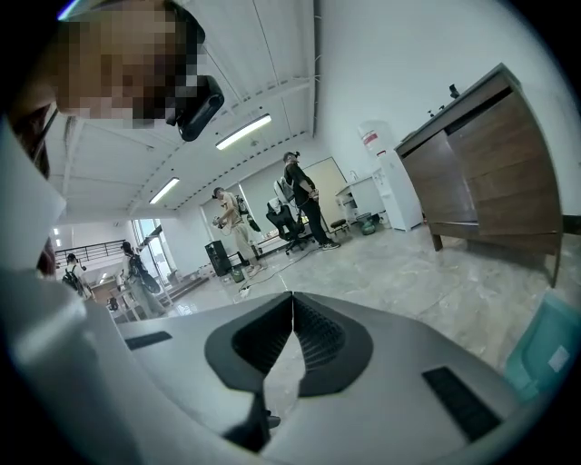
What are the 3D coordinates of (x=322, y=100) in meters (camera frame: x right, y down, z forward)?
(0.607, -2.619, 2.202)

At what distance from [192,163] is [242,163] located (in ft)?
5.734

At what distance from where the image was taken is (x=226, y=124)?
2.319 metres

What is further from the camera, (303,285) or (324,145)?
(324,145)

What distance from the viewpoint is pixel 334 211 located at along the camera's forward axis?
3.519 metres

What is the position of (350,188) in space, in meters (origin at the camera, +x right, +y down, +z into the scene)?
(0.923, -0.626, 2.069)

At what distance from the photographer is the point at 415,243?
96.1 centimetres

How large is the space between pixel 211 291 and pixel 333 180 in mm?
3987

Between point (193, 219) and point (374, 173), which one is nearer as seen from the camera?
point (374, 173)

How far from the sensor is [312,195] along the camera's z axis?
2050mm

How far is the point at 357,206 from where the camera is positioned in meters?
2.124

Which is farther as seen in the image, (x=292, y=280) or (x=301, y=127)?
(x=301, y=127)

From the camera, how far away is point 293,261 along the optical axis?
233.9 centimetres

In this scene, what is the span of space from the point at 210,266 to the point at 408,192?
221.95 inches

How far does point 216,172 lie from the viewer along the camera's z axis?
12.987ft

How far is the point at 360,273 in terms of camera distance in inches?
39.41

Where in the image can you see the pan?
(546,350)

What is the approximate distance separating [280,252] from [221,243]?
7.103 feet
